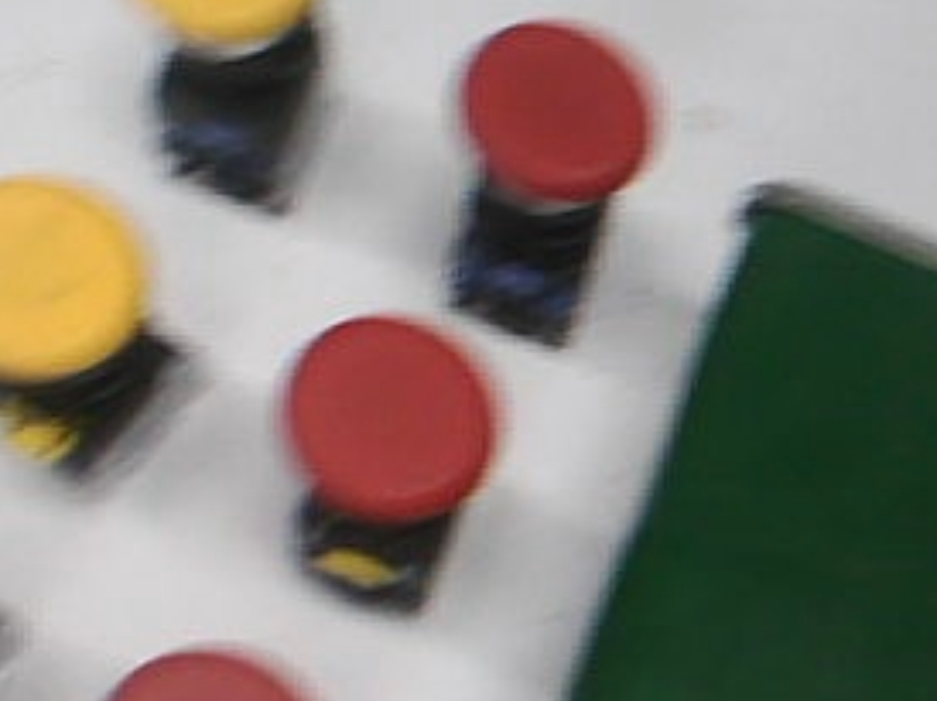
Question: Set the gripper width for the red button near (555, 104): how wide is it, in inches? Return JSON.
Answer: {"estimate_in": 1.3}

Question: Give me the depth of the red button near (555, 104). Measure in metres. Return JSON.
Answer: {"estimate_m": 0.310}

